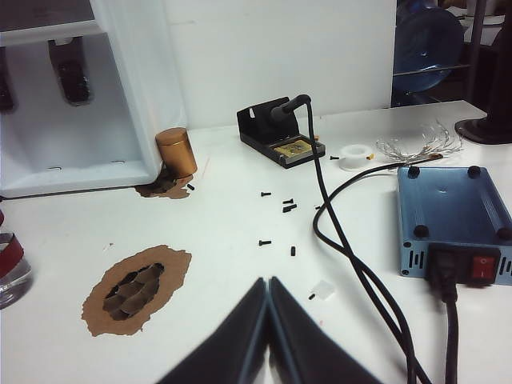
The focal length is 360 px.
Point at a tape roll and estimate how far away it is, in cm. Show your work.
Position in the image: (353, 155)
Endpoints: (340, 156), (367, 156)
Apparent span = 367 - 340 = 27 px
True span ≈ 3.9 cm
Depth = focal length * true span / apparent span = 360 * 3.9 / 27 = 52.0 cm
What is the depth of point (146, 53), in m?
0.54
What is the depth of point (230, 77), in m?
0.73
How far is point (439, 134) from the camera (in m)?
0.61
